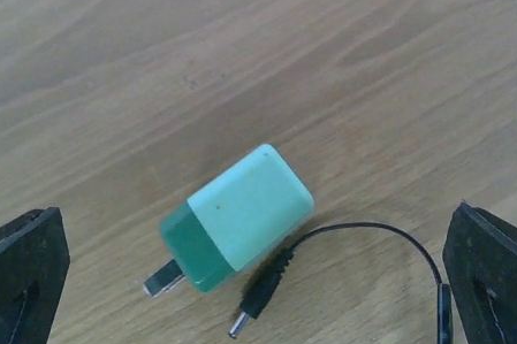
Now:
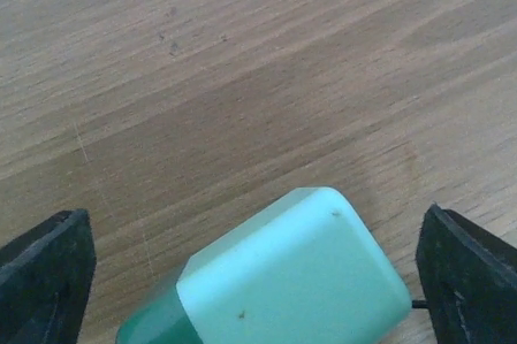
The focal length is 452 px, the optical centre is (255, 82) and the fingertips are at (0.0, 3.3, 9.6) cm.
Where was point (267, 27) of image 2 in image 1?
[250, 64]
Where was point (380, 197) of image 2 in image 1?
[328, 163]
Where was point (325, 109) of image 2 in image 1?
[289, 112]
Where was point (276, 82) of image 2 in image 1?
[257, 98]
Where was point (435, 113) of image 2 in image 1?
[362, 106]
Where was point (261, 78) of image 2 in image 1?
[248, 96]
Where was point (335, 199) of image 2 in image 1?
[267, 148]
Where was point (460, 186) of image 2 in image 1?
[381, 152]
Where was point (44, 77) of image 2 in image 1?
[118, 110]
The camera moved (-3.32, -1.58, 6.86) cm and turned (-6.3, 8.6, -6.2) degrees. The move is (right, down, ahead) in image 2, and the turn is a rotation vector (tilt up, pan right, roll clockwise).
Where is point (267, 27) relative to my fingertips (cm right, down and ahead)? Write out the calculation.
Same point in image 1: (250, 64)
Lens distortion: small
Without the rotation = (250, 64) rotated by (6.3, -8.6, 6.2) degrees = (186, 9)
Shift in x = 186 − 267 = -81 px
Pixels from centre = 186 − 255 = -69 px
Depth = (focal length × move right − pixels from centre × move ahead) ÷ shift = (452 × (-3.32) − (-69) × 6.86) ÷ (-81) = (-1500.64 − (-473.34)) ÷ (-81) = -1027.3 ÷ (-81) = 12.7 cm
Right of the camera = (x − centre x) × depth ÷ focal length = (267 − 255) × 12.7 ÷ 452 = 0.3 cm
Down from the camera = (y − centre y) × depth ÷ focal length = (27 − 82) × 12.7 ÷ 452 = -1.5 cm
Offset = (right, down, depth) − fingertips = (0.3, -1.5, 12.7) − (0.0, 3.3, 9.6) = (0.3, -4.8, 3.1) cm
Between the fingers? no
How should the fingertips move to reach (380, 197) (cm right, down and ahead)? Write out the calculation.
Same point in image 1: (328, 163)
Lens distortion: small
Without the rotation = (328, 163) rotated by (6.3, -8.6, 6.2) degrees = (253, 115)
Shift in x = 253 − 380 = -127 px
Pixels from centre = 253 − 255 = -2 px
Depth = (focal length × move right − pixels from centre × move ahead) ÷ shift = (452 × (-3.32) − (-2) × 6.86) ÷ (-127) = (-1500.64 − (-13.72)) ÷ (-127) = -1486.92 ÷ (-127) = 11.7 cm
Right of the camera = (x − centre x) × depth ÷ focal length = (380 − 255) × 11.7 ÷ 452 = 3.2 cm
Down from the camera = (y − centre y) × depth ÷ focal length = (197 − 82) × 11.7 ÷ 452 = 3.0 cm
Offset = (right, down, depth) − fingertips = (3.2, 3.0, 11.7) − (0.0, 3.3, 9.6) = (3.2, -0.3, 2.1) cm
Between the fingers? no
